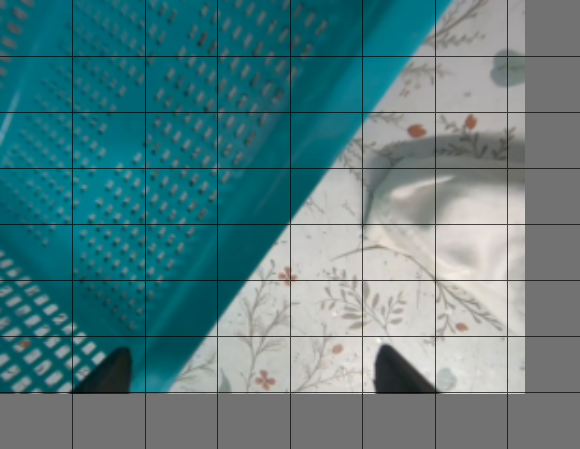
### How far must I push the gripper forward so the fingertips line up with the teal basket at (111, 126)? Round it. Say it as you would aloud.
fifteen centimetres

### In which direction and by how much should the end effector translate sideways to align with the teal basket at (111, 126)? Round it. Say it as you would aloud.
left by ten centimetres

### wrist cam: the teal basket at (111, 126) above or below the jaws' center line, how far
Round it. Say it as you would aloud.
up by four centimetres

